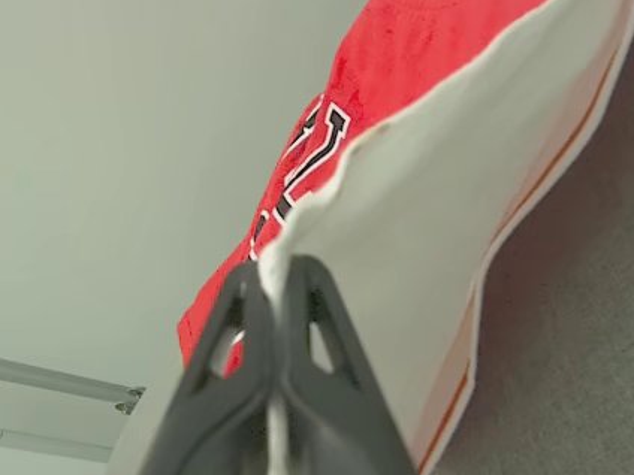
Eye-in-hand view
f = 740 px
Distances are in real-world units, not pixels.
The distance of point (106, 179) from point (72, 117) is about 3.7 inches.
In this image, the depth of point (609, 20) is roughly 6.6 inches.
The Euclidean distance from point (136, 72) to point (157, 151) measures 4.2 inches.
